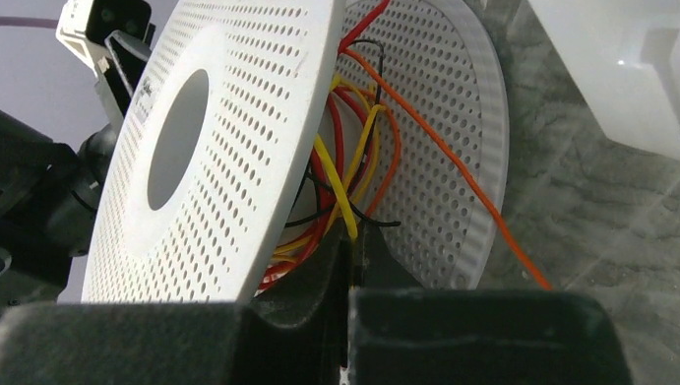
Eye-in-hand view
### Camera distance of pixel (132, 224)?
17.2 cm

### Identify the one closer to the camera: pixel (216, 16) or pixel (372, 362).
Pixel (372, 362)

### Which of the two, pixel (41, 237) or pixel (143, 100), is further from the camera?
Pixel (41, 237)

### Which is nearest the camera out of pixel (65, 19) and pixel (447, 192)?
Pixel (447, 192)

